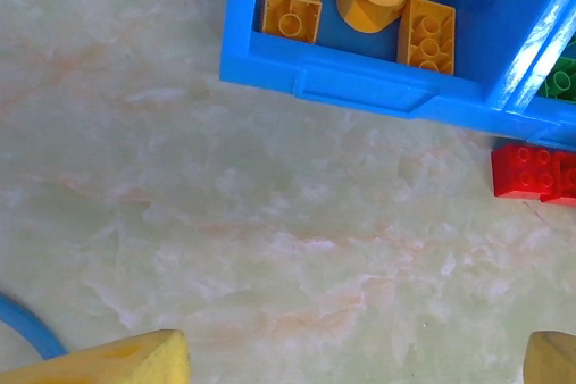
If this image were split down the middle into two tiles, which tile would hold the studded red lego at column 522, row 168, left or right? Right.
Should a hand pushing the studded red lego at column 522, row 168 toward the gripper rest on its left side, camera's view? No.
